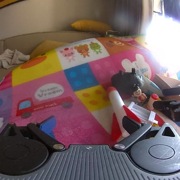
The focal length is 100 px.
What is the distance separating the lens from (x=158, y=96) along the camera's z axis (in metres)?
0.287

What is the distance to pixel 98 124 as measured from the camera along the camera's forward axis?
206 mm

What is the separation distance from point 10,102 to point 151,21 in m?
0.942

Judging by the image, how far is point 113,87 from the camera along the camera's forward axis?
0.295m

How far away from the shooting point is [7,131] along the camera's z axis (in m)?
0.067

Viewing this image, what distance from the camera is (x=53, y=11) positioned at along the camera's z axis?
2.922 ft

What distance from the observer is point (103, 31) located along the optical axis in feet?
2.810

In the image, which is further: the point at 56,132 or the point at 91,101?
the point at 91,101

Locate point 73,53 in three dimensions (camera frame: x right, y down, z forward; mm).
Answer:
(-61, -140, 377)

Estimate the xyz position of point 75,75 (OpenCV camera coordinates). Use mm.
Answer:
(-50, -50, 352)

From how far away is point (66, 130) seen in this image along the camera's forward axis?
0.184m

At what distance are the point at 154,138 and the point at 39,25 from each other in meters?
1.333

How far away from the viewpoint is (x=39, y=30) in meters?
0.959

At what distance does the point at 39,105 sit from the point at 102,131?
6.43 inches

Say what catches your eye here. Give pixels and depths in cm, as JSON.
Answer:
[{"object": "red-and-white rocket", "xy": [117, 109], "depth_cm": 22.0}, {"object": "play mat", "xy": [44, 110], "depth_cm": 22.2}, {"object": "small figurine", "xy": [139, 94], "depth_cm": 27.2}]

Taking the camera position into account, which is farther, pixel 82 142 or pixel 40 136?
pixel 82 142

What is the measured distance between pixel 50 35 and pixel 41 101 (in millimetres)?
867

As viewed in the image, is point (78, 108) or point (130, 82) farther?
point (130, 82)
